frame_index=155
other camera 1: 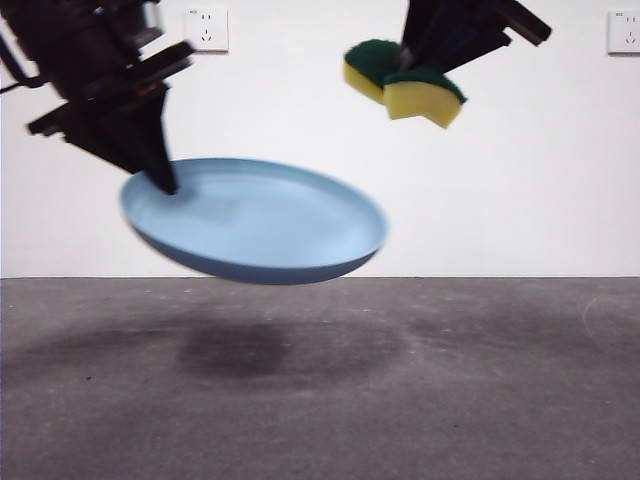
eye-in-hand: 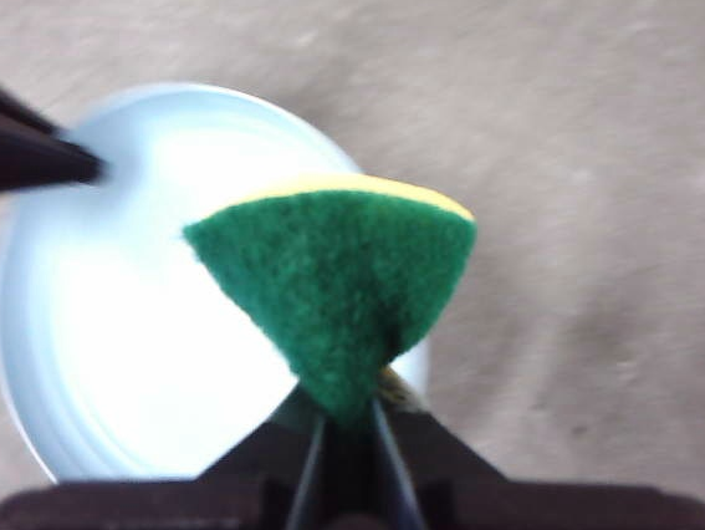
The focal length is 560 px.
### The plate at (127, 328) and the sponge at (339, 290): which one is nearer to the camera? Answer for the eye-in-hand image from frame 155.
The sponge.

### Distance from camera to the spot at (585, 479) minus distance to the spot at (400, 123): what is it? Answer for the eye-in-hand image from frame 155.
-4.8 inches.

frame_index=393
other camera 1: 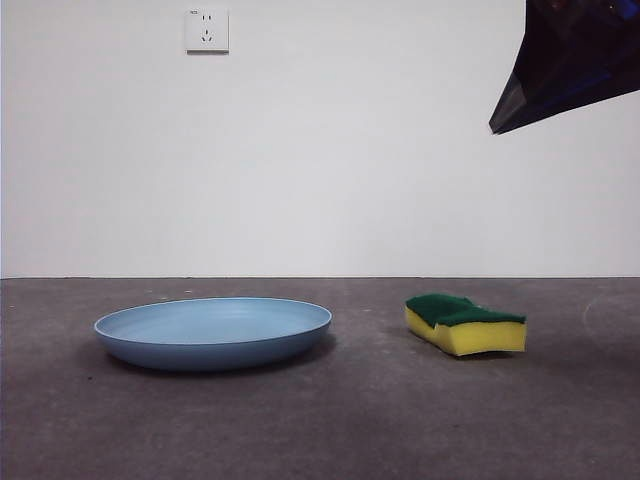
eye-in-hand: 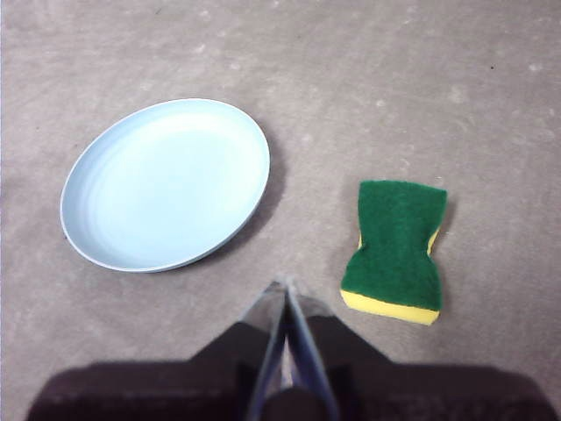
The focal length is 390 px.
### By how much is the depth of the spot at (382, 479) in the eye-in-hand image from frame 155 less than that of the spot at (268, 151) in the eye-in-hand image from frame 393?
10.8 inches.

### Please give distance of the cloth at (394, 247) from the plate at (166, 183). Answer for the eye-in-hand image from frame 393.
9.0 inches.

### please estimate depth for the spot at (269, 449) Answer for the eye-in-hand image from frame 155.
3.4 inches.

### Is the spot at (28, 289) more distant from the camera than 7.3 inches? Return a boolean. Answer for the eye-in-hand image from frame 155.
True

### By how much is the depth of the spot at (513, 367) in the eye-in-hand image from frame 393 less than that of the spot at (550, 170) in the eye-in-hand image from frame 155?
4.6 inches.

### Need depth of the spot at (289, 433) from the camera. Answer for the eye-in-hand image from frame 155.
3.6 inches.

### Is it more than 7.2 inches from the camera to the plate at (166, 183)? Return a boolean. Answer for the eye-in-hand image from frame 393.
True

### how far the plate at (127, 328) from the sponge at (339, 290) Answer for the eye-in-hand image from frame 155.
8.0 inches.

